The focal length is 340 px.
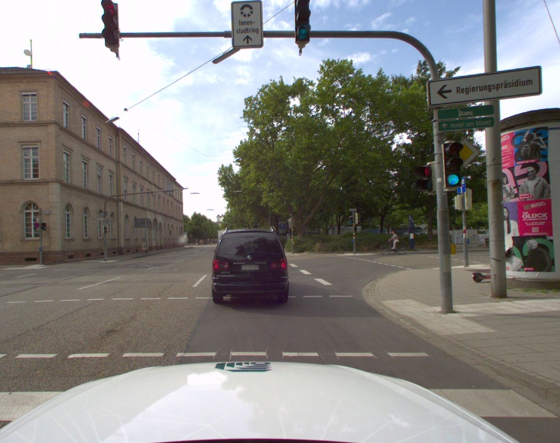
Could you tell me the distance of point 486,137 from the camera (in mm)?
8079

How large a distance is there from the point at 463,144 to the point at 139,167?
42.0 metres

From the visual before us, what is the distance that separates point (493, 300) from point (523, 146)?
3776 mm

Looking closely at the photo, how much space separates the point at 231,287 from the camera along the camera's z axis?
22.2 ft

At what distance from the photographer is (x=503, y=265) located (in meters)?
9.16

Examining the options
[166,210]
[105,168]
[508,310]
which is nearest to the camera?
[508,310]

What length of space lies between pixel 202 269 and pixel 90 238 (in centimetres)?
1784

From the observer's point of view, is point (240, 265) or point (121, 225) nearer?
point (240, 265)

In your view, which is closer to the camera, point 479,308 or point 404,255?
point 479,308

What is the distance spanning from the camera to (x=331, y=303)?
7580mm

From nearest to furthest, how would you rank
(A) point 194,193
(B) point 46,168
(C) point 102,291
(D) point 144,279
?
(C) point 102,291
(D) point 144,279
(B) point 46,168
(A) point 194,193

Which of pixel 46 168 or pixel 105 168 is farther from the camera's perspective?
pixel 105 168

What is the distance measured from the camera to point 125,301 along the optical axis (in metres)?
7.70

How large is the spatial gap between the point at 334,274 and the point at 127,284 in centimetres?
747

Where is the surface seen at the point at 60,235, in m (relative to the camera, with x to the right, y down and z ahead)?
(-16.03, 0.99, 22.61)

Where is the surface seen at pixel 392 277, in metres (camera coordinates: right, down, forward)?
(3.53, 1.82, 11.44)

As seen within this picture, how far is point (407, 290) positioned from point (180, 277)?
26.0 feet

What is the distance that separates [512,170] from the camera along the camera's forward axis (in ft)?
29.5

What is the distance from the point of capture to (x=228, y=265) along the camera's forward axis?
22.5 feet

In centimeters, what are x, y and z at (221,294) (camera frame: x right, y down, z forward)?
(-124, 148, 681)

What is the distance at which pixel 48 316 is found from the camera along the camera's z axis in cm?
613

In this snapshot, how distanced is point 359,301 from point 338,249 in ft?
69.8

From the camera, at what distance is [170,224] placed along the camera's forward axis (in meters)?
60.1
